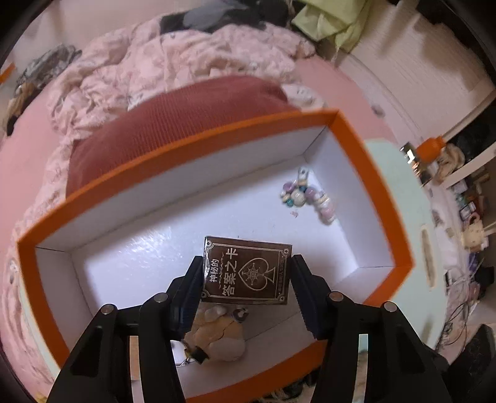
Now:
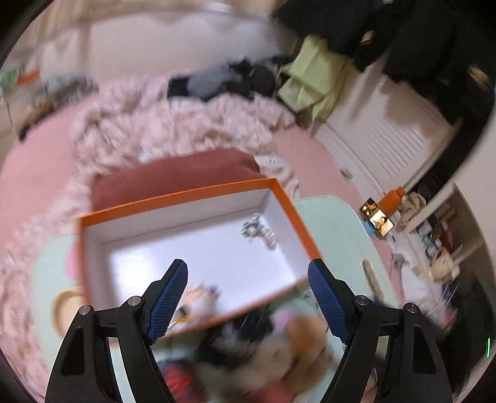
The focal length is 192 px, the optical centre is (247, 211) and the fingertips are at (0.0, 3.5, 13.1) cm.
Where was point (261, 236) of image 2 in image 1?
[311, 204]
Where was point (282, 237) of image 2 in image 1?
[342, 204]
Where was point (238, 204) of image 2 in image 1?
[269, 155]
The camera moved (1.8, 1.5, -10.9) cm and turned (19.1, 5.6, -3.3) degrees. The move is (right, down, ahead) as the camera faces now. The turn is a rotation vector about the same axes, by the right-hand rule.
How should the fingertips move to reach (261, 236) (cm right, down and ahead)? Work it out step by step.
In image 1: (311, 204)
Lens distortion: small
With the camera's turn undone = (311, 204) rotated by (-19.1, -5.6, 3.3) degrees = (292, 272)
Parallax in y = 272 - 236 = 36 px
Pixels from centre = 272 - 211 = 61 px
Depth = (focal length * move down - pixels from centre * move ahead) / parallax = (192 * 1.5 - 61 * (-10.9)) / 36 = (288 - (-664.9)) / 36 = 952.9 / 36 = 26.5 cm
Right of the camera = (x - centre x) * depth / focal length = (261 - 247) * 26.5 / 192 = 1.9 cm
Down from the camera = (y - centre y) * depth / focal length = (236 - 211) * 26.5 / 192 = 3.5 cm
Offset = (right, down, depth) - fingertips = (1.9, 3.5, 26.5) - (0.0, 3.5, 13.1) = (1.9, 0.0, 13.4) cm
Between the fingers? no
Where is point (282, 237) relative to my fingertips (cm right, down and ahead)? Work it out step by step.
In image 1: (342, 204)
Lens distortion: too large to triangulate
Depth by eye ≈ 25.1 cm
Right of the camera ≈ 4.6 cm
Down from the camera ≈ 3.6 cm
Offset = (right, down, depth) - fingertips = (4.6, 3.6, 25.1) - (0.0, 3.5, 13.1) = (4.6, 0.1, 12.0) cm
Between the fingers? no
